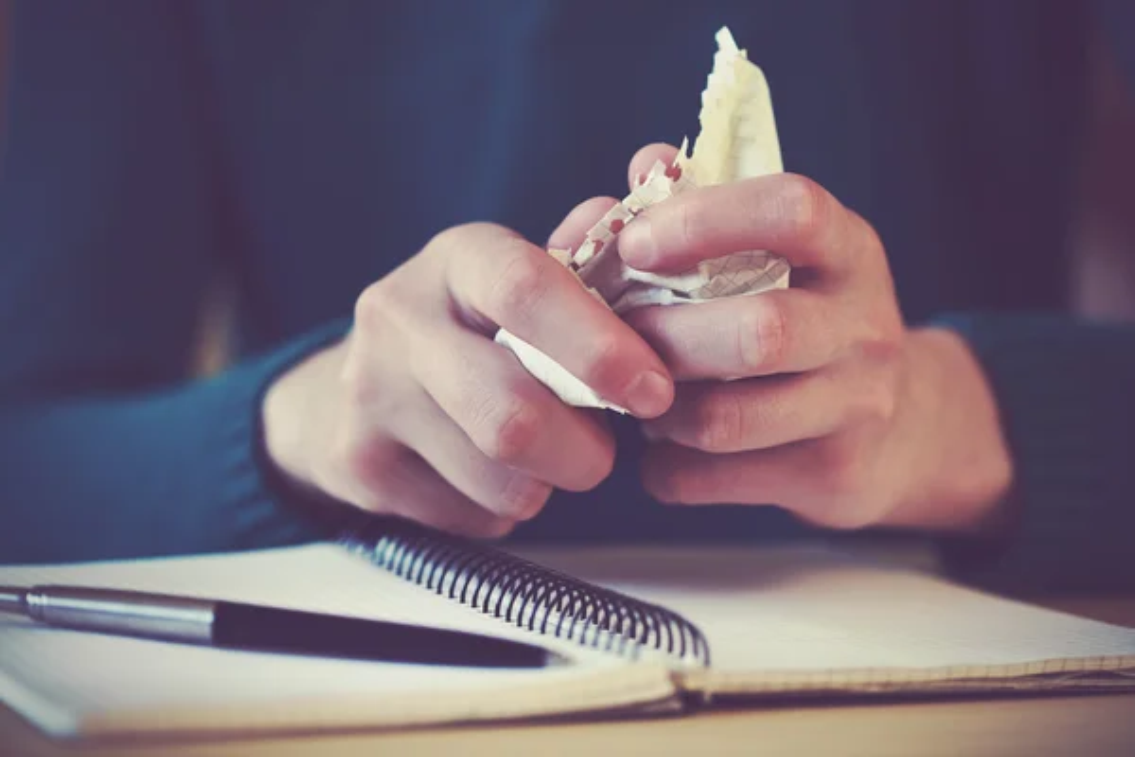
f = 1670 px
How wide is the spiral binding wire, for grasping purposes? Report lengths in centimeters. Use a full sentence.
Answer:
The spiral binding wire has a width of 1.5 centimeters.
Length of the black pen barrel? Report lengths in centimeters. Use a full sentence.
Answer:
Taking its longest dimension, the black pen barrel measures about 7.2 centimeters.
How far into the scene is the black pen barrel, counting from the camera? Report lengths in centimeters. Use a full sentence.
Answer:
The black pen barrel is at a depth of 35.8 centimeters.
How far off is the white paper scrap from whoever took this picture? Report lengths in centimeters. Use a full sentence.
Answer:
From the lens, the white paper scrap is about 40.3 centimeters away.
